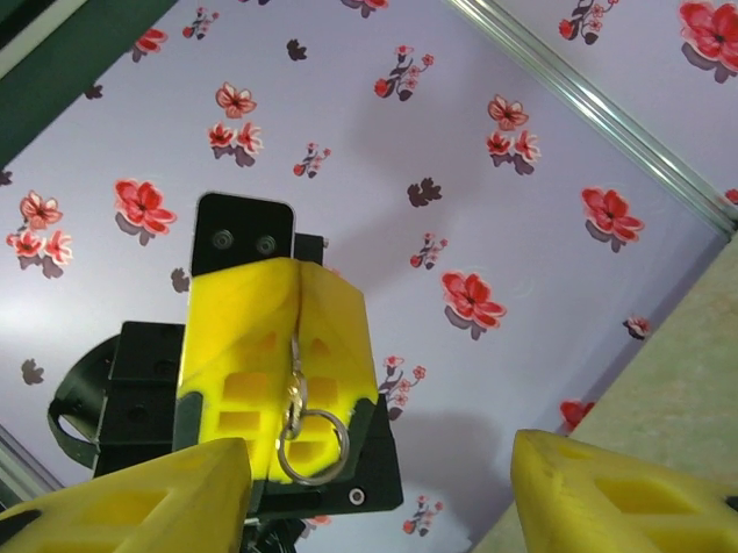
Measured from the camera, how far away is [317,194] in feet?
2.456

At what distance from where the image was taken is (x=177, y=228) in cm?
73.7

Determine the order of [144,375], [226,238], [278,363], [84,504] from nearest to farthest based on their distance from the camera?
[84,504] → [278,363] → [144,375] → [226,238]

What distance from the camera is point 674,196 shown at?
2.474 ft

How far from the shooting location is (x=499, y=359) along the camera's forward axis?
724mm

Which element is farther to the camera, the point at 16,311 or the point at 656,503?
the point at 16,311

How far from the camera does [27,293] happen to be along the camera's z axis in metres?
0.716

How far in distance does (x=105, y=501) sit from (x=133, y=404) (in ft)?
0.302

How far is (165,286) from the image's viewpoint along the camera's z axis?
724mm

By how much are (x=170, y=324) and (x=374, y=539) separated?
65.0 centimetres

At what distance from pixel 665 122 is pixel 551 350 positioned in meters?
0.396

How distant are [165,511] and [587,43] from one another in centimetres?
81.9

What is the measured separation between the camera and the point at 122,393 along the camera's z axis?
154mm

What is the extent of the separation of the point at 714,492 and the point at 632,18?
2.389 ft

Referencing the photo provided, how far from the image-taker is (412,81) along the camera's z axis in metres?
0.772

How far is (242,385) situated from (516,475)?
0.210ft

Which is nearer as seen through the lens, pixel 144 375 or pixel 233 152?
pixel 144 375

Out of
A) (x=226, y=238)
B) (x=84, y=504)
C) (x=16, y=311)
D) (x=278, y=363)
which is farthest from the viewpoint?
(x=16, y=311)

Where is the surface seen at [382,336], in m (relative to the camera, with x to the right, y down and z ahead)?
(0.023, 0.096, 0.724)

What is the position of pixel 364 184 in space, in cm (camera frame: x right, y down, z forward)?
(-0.7, -15.3, 75.2)

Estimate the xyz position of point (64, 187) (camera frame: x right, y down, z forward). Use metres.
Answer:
(-0.500, -0.146, 0.740)

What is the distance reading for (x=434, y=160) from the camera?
29.85 inches

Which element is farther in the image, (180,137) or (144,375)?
(180,137)
